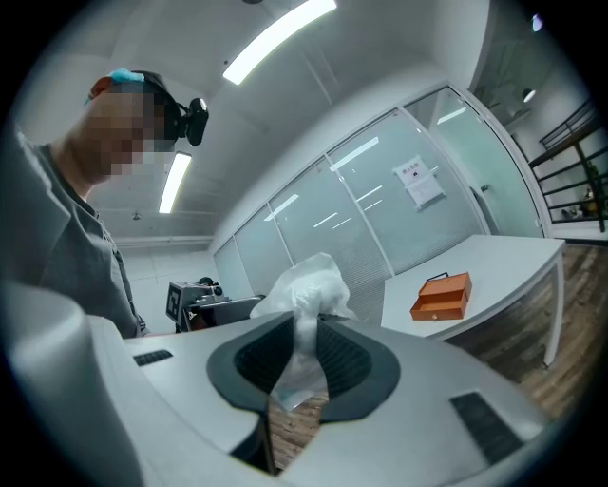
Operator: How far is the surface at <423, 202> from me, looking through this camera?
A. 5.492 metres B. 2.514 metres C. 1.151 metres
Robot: C
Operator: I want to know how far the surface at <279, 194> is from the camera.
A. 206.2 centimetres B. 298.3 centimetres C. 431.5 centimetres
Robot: A
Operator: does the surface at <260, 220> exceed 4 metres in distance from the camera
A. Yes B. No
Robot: B
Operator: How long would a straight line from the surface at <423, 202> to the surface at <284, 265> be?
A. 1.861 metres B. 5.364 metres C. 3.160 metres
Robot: A
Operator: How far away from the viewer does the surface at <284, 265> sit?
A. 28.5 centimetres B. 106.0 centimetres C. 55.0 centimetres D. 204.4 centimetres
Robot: D
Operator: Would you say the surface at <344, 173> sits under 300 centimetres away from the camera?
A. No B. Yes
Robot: B
